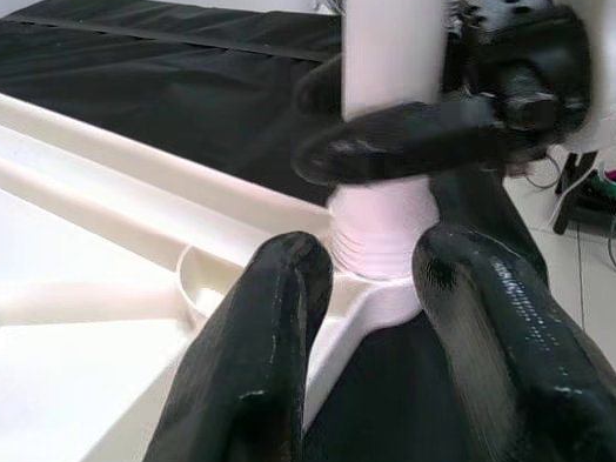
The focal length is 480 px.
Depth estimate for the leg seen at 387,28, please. 6.5 inches.
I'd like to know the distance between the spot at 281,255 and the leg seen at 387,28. 4.5 inches.
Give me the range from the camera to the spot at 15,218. 11.3 inches.
